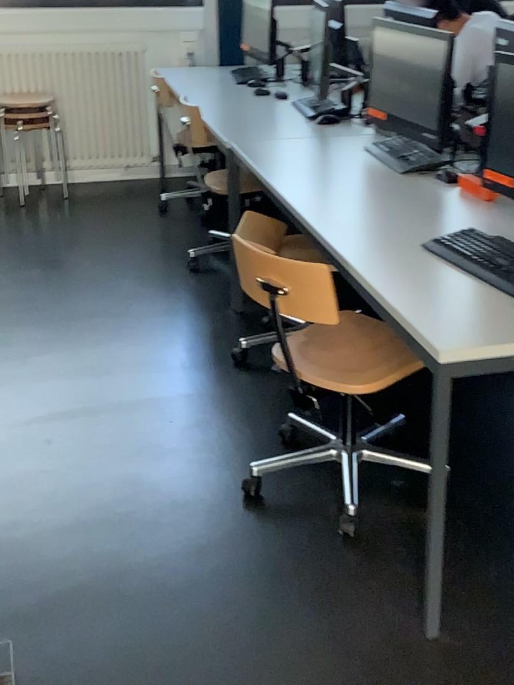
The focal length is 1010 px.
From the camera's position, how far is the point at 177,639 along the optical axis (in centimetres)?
236

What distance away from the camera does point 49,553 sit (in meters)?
2.67

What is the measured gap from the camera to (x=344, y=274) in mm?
2500

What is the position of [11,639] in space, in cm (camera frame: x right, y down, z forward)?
(-56, 68, 237)

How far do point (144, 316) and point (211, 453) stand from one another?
1186 millimetres

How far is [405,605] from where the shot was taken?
2.45m

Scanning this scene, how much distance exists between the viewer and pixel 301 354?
2.72 metres

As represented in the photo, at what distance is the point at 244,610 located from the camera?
8.04 feet

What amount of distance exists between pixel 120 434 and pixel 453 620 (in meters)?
1.30

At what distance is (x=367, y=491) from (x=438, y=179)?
1.17m

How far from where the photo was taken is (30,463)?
3.10 meters

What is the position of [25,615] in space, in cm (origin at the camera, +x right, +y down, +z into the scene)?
(-54, 65, 244)

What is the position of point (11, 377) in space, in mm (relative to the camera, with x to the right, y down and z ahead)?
(-875, 126, 3669)

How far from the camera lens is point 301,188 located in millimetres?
3279

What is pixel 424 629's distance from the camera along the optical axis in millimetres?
2353

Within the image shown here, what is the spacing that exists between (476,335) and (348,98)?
244 centimetres
